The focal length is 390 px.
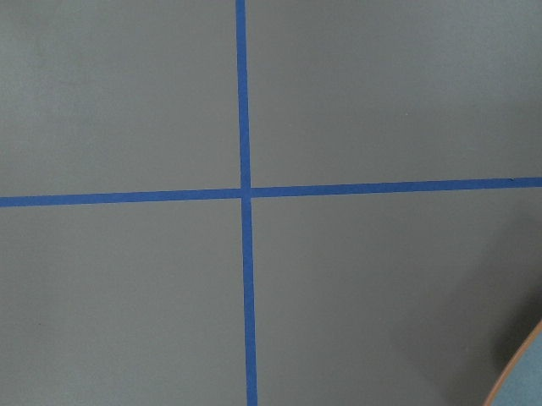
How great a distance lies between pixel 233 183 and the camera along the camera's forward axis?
39.9 cm

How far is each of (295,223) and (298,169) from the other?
0.055 metres

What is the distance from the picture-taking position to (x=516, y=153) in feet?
1.307

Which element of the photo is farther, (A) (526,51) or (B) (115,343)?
(A) (526,51)

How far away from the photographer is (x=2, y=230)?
39.6 centimetres

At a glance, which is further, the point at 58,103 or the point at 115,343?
the point at 58,103

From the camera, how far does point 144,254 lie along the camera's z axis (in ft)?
1.287

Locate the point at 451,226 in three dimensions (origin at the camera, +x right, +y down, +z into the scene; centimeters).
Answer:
(18.0, 2.2, 39.1)

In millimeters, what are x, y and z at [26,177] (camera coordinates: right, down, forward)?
(-250, -28, 401)

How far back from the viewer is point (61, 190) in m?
0.400

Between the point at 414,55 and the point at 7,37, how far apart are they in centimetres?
43.2

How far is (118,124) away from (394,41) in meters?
0.301

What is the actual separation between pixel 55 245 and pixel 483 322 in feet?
1.406

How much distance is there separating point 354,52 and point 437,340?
0.992 ft

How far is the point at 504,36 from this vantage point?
1.351ft

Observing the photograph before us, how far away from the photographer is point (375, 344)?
0.380 m

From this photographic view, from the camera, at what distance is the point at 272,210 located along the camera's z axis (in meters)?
0.395

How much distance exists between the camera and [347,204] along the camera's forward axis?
39.5cm

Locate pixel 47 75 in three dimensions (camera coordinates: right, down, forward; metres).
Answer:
(-0.236, -0.136, 0.412)

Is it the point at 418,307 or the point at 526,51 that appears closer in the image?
the point at 418,307

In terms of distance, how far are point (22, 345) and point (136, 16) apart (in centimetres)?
35.6
